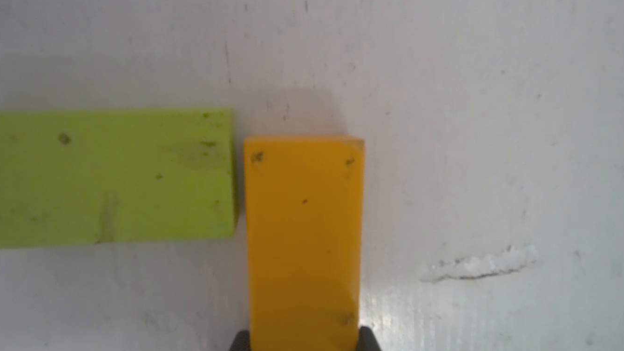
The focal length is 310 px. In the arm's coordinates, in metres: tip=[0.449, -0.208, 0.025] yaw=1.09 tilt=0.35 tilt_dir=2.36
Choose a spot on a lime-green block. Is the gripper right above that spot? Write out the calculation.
Lime-green block: at (57, 177)
Where the gripper would land: (282, 337)
Offset right in the picture ≈ -0.051 m
Offset up in the picture ≈ 0.051 m
Picture right, in the arm's axes = (cos(yaw), sin(yaw)) = (cos(1.09), sin(1.09)) = (0.462, 0.887)
Picture up, in the arm's axes = (-sin(yaw), cos(yaw)) = (-0.887, 0.462)
Move = offset right · picture right + offset up · picture up = -0.051 · (0.462, 0.887) + 0.051 · (-0.887, 0.462) = (-0.069, -0.022) m
Goal = tip + move = (0.449, -0.208) + (-0.069, -0.022) = (0.380, -0.230) m
Length of the move = √((-0.069)² + (-0.022)²) = 0.072 m
Lined up (within 0.02 m)? 0.072 ≥ 0.02, so no
